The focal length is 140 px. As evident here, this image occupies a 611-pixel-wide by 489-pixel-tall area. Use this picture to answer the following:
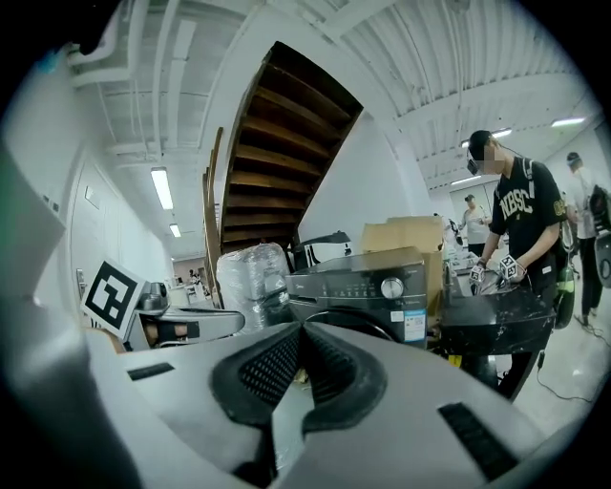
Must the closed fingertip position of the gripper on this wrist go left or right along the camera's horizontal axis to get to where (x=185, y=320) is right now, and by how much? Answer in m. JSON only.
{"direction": "left", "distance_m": 0.114}

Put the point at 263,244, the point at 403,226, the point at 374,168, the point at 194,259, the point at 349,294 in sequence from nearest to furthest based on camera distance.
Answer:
the point at 349,294
the point at 403,226
the point at 263,244
the point at 374,168
the point at 194,259

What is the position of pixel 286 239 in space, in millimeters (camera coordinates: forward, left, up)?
(2473, 320, 176)

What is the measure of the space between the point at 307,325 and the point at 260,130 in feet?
4.982

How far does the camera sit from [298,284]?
2.101 ft

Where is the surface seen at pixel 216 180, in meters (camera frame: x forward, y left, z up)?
(1.529, 1.109, 0.853)

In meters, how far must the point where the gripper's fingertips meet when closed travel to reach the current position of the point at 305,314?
0.576

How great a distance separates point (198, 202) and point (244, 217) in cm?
186.4

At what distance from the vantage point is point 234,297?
1.056m

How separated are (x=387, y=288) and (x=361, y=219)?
1.378m

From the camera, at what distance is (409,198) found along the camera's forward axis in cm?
131.5

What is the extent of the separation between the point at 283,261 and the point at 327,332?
1.205 m

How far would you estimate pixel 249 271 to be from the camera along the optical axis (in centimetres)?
105.0

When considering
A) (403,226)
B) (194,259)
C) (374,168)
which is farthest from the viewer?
(194,259)

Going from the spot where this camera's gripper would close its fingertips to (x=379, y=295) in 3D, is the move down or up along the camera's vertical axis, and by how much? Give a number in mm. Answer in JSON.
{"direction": "down", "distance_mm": 93}

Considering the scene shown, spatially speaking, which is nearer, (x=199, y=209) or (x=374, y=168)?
(x=374, y=168)

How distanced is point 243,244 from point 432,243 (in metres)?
2.145

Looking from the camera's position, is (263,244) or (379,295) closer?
(379,295)

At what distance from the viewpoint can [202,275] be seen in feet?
12.912

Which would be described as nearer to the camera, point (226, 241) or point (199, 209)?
point (226, 241)

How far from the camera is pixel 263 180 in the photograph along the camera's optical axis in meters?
1.488

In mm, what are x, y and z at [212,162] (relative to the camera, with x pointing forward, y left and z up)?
(1295, 1031, 962)

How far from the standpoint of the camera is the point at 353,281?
466 mm

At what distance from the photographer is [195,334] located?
0.114 m

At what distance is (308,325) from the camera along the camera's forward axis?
99mm

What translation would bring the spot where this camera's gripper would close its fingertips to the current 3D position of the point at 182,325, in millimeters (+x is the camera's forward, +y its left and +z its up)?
(2, 116, -23)

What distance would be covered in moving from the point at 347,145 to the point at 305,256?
4.904ft
